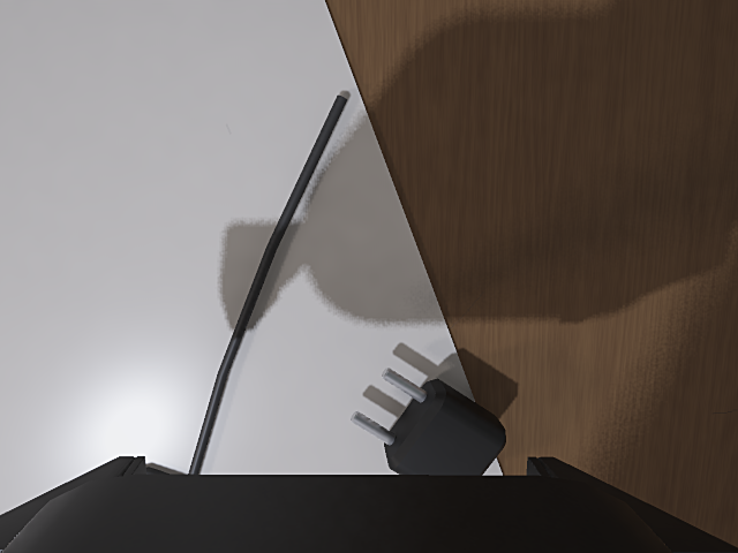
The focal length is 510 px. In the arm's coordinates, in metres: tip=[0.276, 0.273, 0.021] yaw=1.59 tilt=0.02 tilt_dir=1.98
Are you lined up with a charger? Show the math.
Charger: at (437, 431)
Spot straight below the gripper: (333, 393)
Gap right in the image ~ 0.034 m
Gap up in the image ~ -0.005 m
Image right, in the arm's axes = (cos(yaw), sin(yaw)) = (cos(1.59), sin(1.59)) = (-0.019, 1.000)
Image up, in the arm's axes = (-sin(yaw), cos(yaw)) = (-1.000, -0.019)
Move = gap right * image right + gap up * image up = 0.034 * (-0.019, 1.000) + (-0.005) * (-1.000, -0.019) = (0.004, 0.034) m
Target = tip + move = (0.276, 0.273) + (0.004, 0.034) = (0.280, 0.307) m
Distance to move = sqrt(0.004**2 + 0.034**2) = 0.034 m
Lined up (within 0.02 m)? 0.034 >= 0.02, so no
